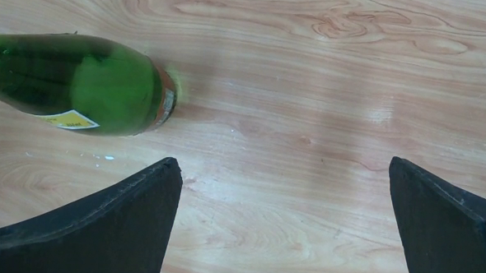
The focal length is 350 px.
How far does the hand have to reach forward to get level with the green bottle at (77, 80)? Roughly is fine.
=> 6 cm.
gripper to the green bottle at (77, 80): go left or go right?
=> Left.
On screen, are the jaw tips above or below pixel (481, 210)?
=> Above.
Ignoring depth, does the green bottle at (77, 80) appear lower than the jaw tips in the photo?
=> No.
